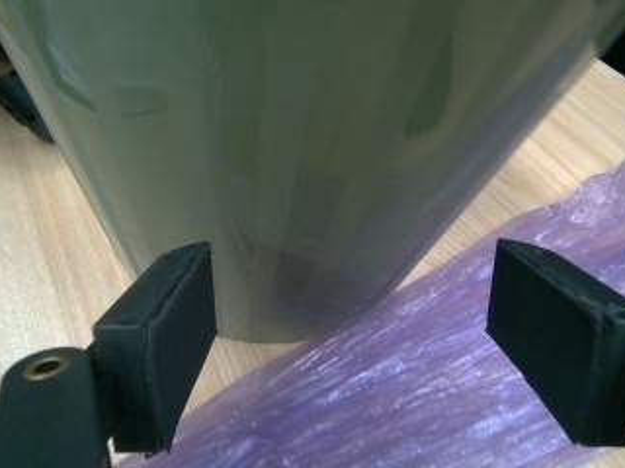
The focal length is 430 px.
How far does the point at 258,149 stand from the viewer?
0.301 feet

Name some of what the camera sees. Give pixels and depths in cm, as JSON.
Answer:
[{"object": "pot wall", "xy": [293, 147], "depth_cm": 9.1}, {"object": "bag", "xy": [411, 389], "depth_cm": 18.9}]

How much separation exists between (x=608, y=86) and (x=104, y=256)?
45.3 cm

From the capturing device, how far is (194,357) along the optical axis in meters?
0.083

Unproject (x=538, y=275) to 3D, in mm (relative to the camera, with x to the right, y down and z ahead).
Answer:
(43, 8, 81)

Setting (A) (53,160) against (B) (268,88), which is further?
(A) (53,160)

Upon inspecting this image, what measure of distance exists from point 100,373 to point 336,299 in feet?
0.345

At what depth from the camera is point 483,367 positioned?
20.1 cm

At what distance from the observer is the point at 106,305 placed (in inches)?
7.34

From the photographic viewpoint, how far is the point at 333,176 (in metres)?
0.099

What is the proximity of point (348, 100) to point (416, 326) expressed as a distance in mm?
152

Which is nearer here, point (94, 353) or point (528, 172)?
point (94, 353)

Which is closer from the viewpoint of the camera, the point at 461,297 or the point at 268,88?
the point at 268,88

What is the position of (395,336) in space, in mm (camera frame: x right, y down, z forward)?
(40, 49, 203)

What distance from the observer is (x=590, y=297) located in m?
0.071

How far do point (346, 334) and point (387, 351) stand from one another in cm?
2.1

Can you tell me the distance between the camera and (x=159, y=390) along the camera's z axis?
6.7 cm

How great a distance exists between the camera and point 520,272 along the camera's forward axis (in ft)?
0.285
